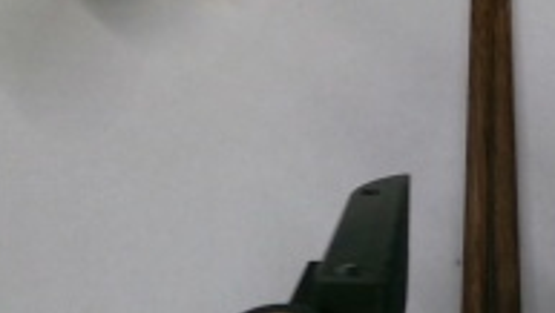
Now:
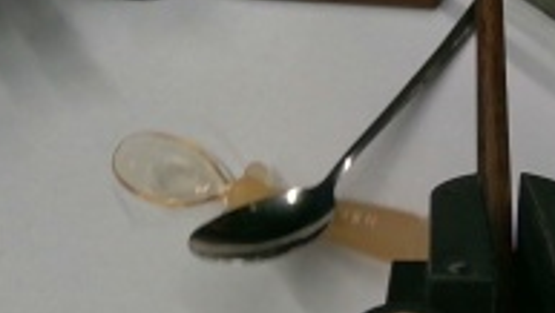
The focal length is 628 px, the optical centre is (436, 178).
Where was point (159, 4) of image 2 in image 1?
out of view
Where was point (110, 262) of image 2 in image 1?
out of view
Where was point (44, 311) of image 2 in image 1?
out of view
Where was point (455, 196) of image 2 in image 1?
on the gripper
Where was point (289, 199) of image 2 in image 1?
out of view
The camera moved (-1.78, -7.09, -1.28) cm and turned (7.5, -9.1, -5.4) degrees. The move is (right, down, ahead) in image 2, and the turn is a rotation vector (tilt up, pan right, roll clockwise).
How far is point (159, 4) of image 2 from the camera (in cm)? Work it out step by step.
Same point in image 1: out of view, so can't triangulate
Depth by eye: about 31.6 cm
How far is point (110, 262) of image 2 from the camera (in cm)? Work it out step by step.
Same point in image 1: out of view, so can't triangulate
Depth by eye: about 23.0 cm
